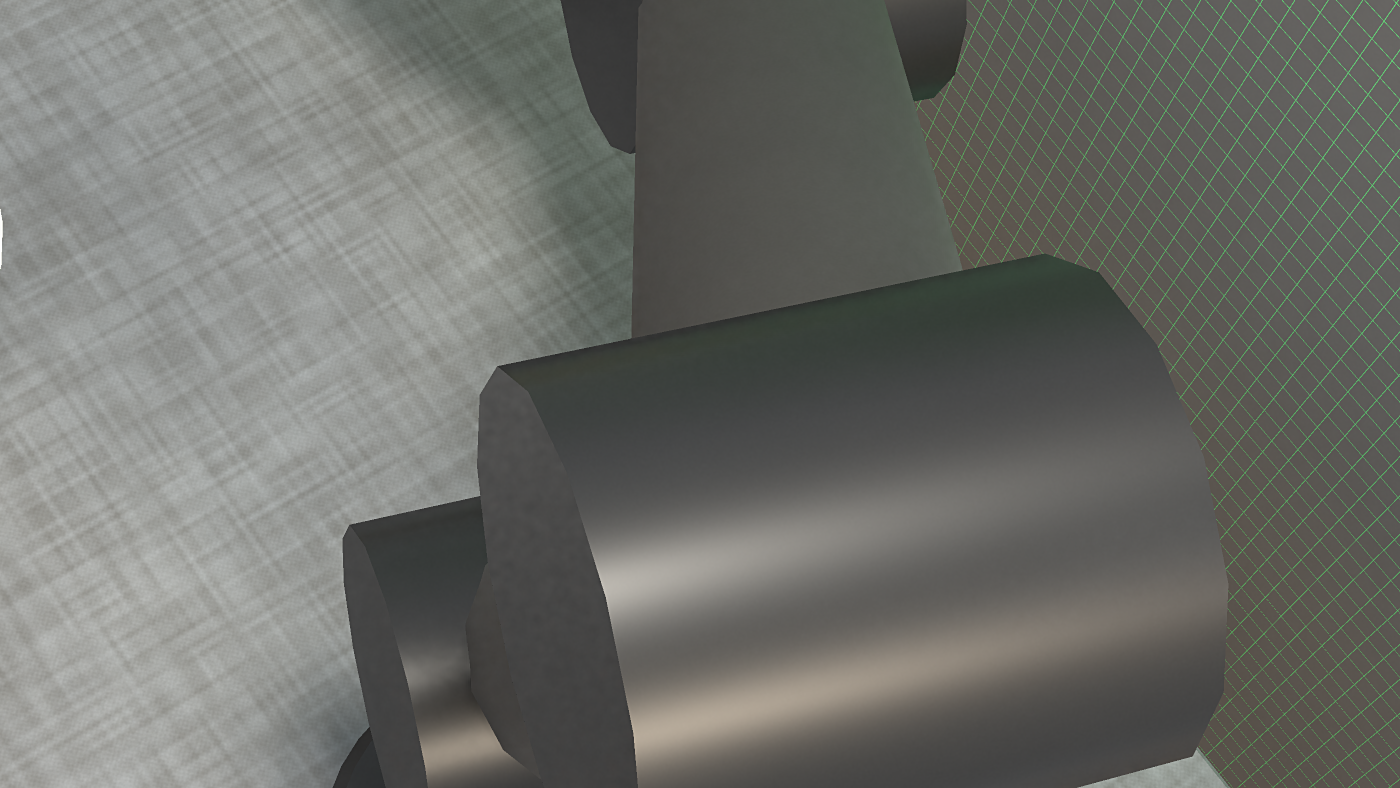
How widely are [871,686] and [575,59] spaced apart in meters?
0.396

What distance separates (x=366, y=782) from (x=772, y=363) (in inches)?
15.09

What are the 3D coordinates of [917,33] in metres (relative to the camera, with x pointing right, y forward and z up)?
(0.058, 0.666, 0.096)

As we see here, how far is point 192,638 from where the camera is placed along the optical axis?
758mm

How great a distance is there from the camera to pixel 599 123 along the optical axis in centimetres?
70.1

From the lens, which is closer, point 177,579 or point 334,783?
point 334,783

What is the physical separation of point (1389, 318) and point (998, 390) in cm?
40.5

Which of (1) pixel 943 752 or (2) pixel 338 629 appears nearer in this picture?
(1) pixel 943 752

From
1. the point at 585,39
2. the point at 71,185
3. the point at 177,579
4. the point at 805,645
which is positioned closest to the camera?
the point at 805,645

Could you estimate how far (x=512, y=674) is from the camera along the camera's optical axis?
0.410 m

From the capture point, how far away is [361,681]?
0.604m

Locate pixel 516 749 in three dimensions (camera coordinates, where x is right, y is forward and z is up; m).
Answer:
(-0.038, 0.521, -0.074)

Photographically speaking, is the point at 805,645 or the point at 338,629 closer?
the point at 805,645

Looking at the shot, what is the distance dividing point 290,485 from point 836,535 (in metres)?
0.466

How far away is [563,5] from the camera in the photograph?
0.712 meters

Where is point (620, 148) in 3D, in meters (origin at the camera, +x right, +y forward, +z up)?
(-0.022, 0.685, 0.067)

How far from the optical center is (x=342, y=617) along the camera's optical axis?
76.8cm

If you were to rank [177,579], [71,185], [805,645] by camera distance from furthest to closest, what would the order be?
[71,185] > [177,579] > [805,645]

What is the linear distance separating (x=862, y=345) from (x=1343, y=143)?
385 mm

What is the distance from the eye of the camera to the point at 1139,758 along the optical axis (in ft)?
1.231

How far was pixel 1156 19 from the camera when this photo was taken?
2.462ft

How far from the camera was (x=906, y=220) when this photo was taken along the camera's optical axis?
450 millimetres

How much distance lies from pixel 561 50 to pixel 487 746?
392mm
